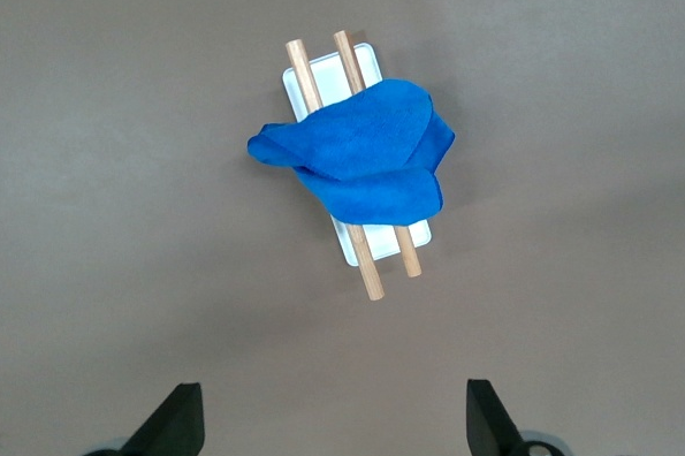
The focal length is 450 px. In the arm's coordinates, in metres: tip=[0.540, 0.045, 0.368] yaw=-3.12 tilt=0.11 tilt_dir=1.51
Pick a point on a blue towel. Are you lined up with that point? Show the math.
Blue towel: pixel (367, 152)
Going straight down, the gripper lands at: (356, 235)
Gap right in the image ≈ 0.012 m
Gap up in the image ≈ 0.075 m
Image right, in the arm's axes = (cos(yaw), sin(yaw)) = (cos(-3.12), sin(-3.12)) = (-1.000, -0.022)
Image up, in the arm's axes = (-sin(yaw), cos(yaw)) = (0.022, -1.000)
Move = gap right × image right + gap up × image up = 0.012 × (-1.000, -0.022) + 0.075 × (0.022, -1.000) = (-0.010, -0.075) m
Goal = tip + move = (0.540, 0.045) + (-0.010, -0.075) = (0.530, -0.030) m
Length of the move = √((-0.010)² + (-0.075)²) = 0.076 m
Lined up (within 0.02 m)? 0.076 ≥ 0.02, so no
